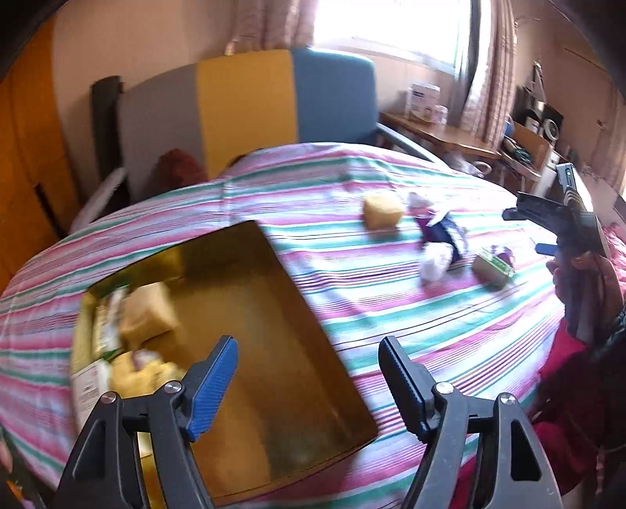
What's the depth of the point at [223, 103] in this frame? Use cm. 71.2 cm
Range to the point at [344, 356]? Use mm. 232 mm
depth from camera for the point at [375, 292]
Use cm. 29.3 cm
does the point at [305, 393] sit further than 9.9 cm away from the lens yes
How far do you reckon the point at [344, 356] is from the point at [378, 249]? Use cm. 18.1 cm
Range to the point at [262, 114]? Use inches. 30.5 in
